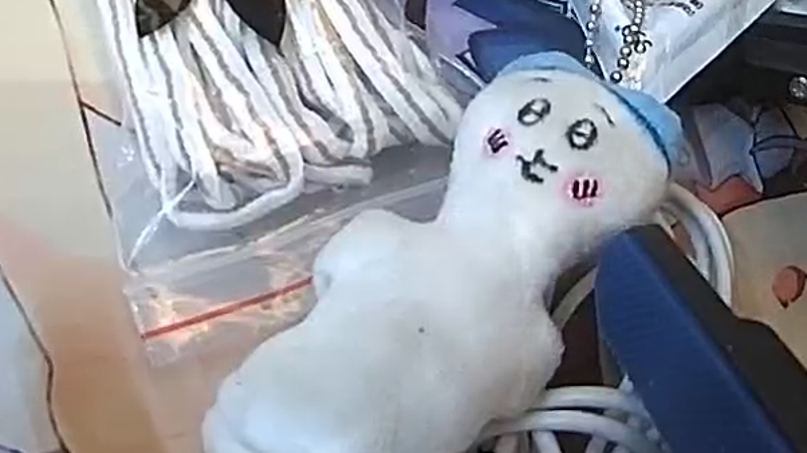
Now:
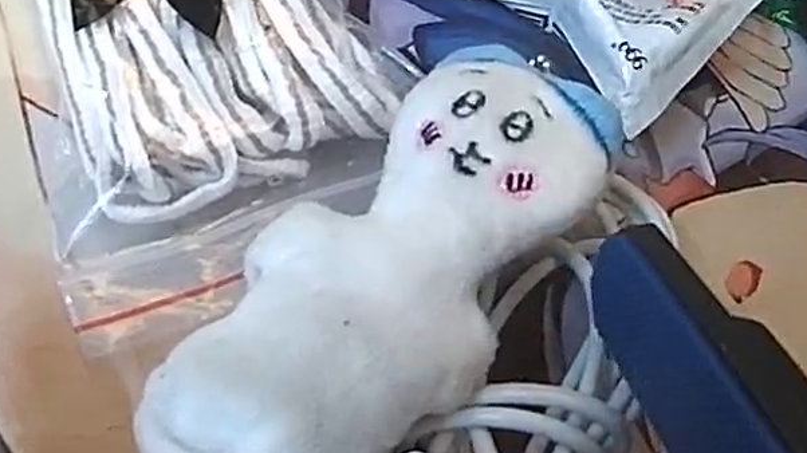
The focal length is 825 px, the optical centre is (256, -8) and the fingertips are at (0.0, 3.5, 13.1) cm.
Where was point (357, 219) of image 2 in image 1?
[426, 227]
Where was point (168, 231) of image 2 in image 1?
[232, 238]
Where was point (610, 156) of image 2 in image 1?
[670, 163]
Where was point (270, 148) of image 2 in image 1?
[335, 155]
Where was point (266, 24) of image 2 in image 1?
[329, 32]
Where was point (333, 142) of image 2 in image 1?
[396, 149]
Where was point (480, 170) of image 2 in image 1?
[547, 178]
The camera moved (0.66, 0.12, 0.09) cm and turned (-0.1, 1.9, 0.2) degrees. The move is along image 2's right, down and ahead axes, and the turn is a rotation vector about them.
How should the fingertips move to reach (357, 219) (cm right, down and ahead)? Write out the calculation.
In image 1: (426, 227)
Lens distortion: too large to triangulate
Depth by eye ≈ 11.6 cm
Right of the camera = (x - centre x) * depth / focal length = (357 - 256) * 11.6 / 825 = 1.4 cm
Down from the camera = (y - centre y) * depth / focal length = (219 - (-8)) * 11.6 / 825 = 3.2 cm
Offset = (right, down, depth) - fingertips = (1.4, 3.2, 11.6) - (0.0, 3.5, 13.1) = (1.4, -0.3, -1.5) cm
Between the fingers? yes
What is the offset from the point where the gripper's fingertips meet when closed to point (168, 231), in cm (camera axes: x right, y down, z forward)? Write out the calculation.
In image 1: (232, 238)
Lens distortion: small
Corrected for the turn = (232, 238) rotated by (0.1, -1.9, -0.2) degrees = (205, 237)
Shift in x = 205 - 168 = 37 px
Pixels from centre = 205 - 256 = -51 px
Depth = (focal length * move right - pixels from centre * move ahead) / shift = (825 * 0.66 - (-51) * 0.09) / 37 = (544.5 - (-4.59)) / 37 = 549.09 / 37 = 14.8 cm
Right of the camera = (x - centre x) * depth / focal length = (168 - 256) * 14.8 / 825 = -1.6 cm
Down from the camera = (y - centre y) * depth / focal length = (231 - (-8)) * 14.8 / 825 = 4.3 cm
Offset = (right, down, depth) - fingertips = (-1.6, 4.3, 14.8) - (0.0, 3.5, 13.1) = (-1.6, 0.8, 1.7) cm
Between the fingers? maybe
